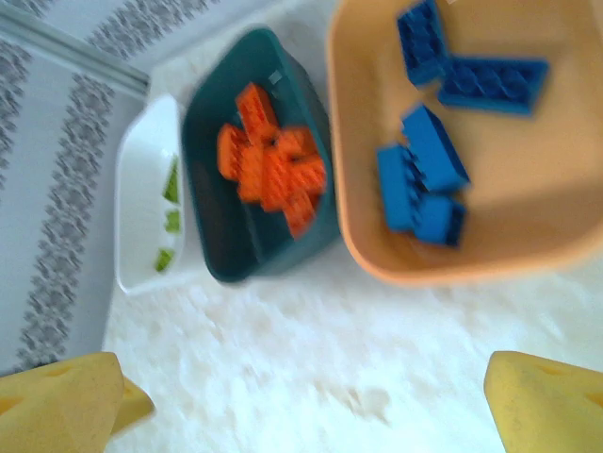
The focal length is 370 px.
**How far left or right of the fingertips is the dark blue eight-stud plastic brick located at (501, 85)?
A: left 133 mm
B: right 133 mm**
B

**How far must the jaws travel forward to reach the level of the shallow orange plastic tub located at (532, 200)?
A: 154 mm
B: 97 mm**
A

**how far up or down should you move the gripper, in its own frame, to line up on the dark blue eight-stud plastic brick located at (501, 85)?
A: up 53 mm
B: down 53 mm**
A

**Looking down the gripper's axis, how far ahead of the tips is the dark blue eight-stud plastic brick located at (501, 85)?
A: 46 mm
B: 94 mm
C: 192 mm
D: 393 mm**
C

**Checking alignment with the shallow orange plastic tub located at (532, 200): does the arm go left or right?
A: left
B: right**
B

